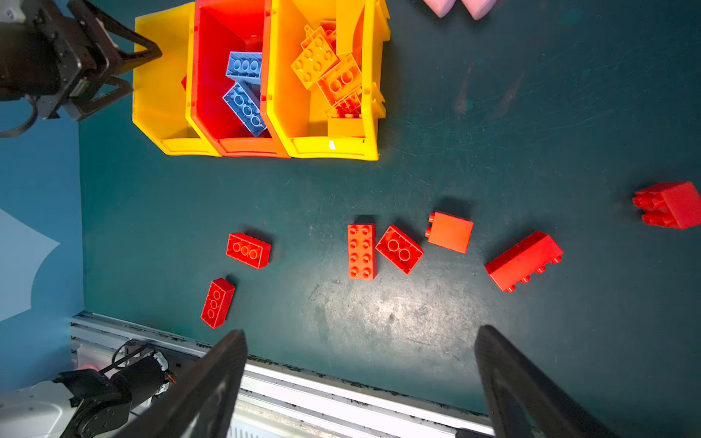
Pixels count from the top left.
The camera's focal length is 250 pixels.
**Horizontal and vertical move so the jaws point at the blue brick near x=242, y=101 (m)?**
0.147 m to the left, 0.053 m up

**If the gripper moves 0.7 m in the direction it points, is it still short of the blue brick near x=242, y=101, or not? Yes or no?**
no

